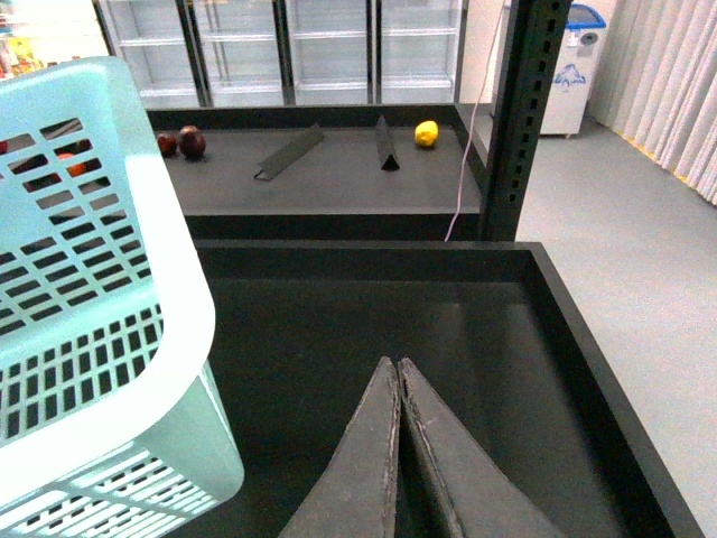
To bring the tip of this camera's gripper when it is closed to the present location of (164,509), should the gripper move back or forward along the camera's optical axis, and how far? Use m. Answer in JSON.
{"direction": "forward", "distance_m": 0.127}

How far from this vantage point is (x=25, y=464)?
0.388 ft

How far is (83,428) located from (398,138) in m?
1.34

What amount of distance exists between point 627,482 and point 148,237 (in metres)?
0.51

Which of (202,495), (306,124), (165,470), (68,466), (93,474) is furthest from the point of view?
(306,124)

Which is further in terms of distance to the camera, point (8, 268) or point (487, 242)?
point (487, 242)

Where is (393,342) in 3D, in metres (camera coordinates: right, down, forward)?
(0.053, 0.102, 0.672)

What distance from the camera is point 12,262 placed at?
32.5 cm

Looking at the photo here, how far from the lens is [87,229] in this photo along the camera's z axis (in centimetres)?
35.0

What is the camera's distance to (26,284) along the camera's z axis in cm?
36.1

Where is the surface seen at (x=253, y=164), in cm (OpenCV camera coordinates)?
(-28.7, -30.2, 122.0)

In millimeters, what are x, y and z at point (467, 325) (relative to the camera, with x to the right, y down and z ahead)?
(171, 80, 699)

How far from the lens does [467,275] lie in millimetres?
783

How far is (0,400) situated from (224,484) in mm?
224

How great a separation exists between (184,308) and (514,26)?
2.129 ft

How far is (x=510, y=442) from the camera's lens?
1.735ft

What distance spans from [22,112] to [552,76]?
617 millimetres

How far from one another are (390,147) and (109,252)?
3.163 feet

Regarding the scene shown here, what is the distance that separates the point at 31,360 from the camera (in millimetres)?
365

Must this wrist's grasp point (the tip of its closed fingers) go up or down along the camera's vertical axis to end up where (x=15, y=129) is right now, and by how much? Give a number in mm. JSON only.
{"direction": "up", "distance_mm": 116}

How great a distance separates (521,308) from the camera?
0.73 m

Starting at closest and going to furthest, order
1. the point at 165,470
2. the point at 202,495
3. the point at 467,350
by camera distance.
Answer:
the point at 165,470
the point at 202,495
the point at 467,350

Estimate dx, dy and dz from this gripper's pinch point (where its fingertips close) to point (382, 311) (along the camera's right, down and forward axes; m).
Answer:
(0.031, 0.037, 0.628)

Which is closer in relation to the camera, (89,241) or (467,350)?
(89,241)

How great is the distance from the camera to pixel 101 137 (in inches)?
11.88

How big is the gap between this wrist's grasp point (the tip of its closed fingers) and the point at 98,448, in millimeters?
85

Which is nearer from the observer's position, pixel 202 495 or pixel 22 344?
pixel 202 495
